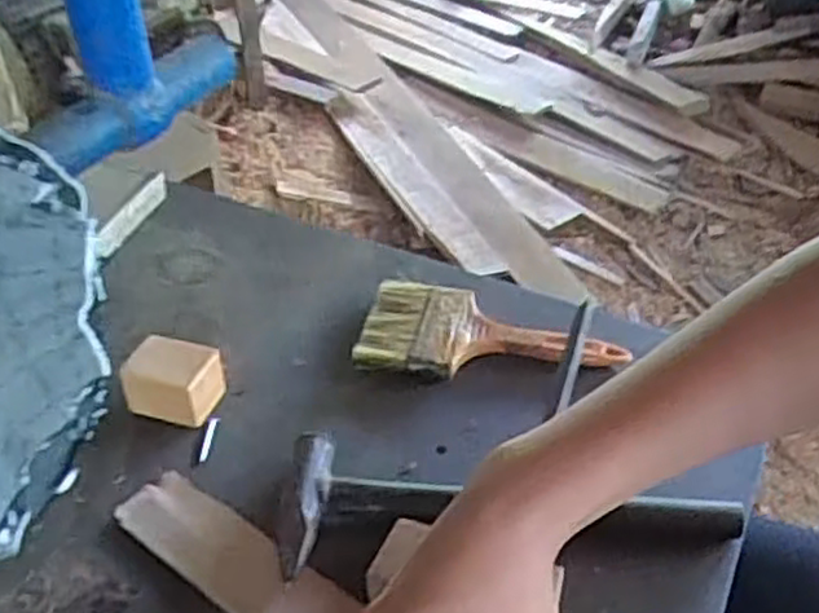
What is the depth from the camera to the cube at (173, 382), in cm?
58.8
